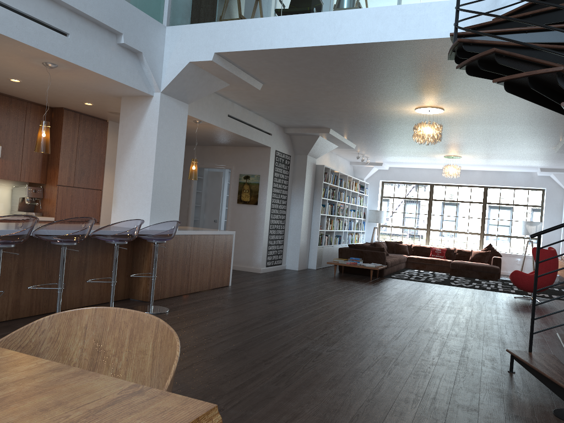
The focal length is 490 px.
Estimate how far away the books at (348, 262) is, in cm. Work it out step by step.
Edge pixels: (338, 262), (357, 262)
Actual size: about 41.7 cm
Size in pixels = 357 - 338 = 19 px
Depth = focal length * actual size / size in pixels = 490 * 41.7 / 19 = 1075.4 cm
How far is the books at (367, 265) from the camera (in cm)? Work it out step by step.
Edge pixels: (357, 264), (376, 265)
Actual size: about 39.3 cm
Size in pixels = sqrt((376 - 357)^2 + (265 - 264)^2) = 19 px
Depth = focal length * actual size / size in pixels = 490 * 39.3 / 19 = 1013.5 cm
